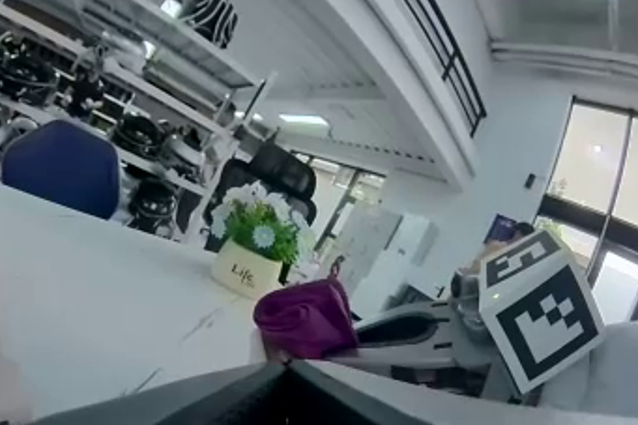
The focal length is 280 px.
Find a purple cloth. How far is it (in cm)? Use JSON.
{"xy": [304, 321], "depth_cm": 21.4}
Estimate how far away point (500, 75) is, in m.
3.63
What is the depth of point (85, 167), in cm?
90.2
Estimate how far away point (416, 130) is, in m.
2.91
